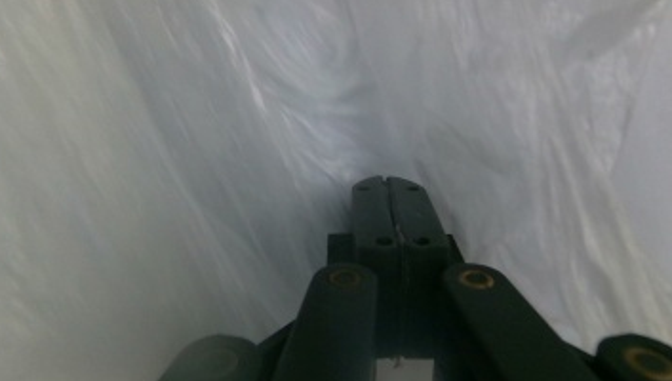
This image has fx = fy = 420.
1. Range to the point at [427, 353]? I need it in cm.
around 8.0 cm
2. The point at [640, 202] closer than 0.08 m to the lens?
nope
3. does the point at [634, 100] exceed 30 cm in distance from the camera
nope
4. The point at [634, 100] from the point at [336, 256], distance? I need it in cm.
around 12.4 cm
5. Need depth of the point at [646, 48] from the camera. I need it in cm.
around 13.4 cm
